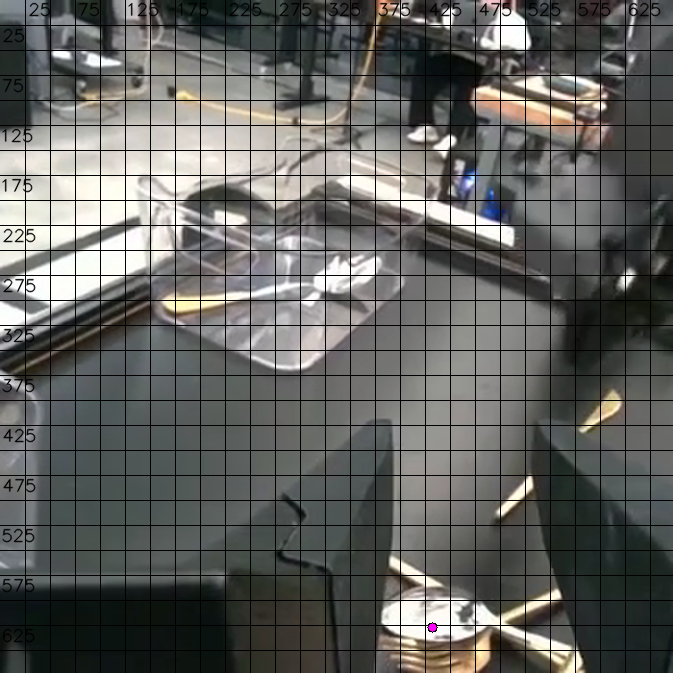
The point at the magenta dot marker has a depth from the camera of 29.6 centimeters.
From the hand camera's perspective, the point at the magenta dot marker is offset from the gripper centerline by 17.7 centimeters down.
